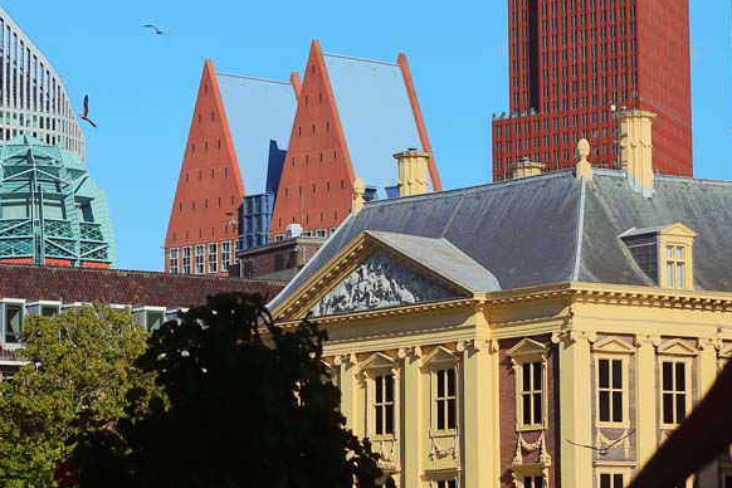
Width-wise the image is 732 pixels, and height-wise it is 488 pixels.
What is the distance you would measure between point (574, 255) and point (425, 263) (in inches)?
165

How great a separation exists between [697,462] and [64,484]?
23.5 feet

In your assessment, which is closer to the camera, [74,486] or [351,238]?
[74,486]

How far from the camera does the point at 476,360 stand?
203 ft

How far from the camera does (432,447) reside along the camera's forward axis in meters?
63.5

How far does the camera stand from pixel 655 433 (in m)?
60.9

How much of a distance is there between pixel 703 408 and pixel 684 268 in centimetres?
5903

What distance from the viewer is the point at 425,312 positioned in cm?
6299

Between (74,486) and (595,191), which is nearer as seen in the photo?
(74,486)

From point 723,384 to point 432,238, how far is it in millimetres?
63243

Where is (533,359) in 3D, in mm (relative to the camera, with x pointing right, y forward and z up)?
(4357, 61035, -2987)

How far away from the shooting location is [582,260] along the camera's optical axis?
60575 millimetres

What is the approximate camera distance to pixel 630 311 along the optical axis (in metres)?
60.5

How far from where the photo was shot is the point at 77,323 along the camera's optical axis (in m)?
71.0

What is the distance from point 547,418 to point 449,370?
384cm

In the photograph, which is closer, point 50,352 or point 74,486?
point 74,486

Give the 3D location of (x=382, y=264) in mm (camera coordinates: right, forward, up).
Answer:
(469, 64740, -570)

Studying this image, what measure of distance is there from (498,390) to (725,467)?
6.29 meters

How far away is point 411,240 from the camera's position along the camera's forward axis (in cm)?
6398

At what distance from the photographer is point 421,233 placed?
6793 cm

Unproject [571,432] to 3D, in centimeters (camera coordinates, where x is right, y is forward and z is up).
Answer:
(521, 5961, -477)
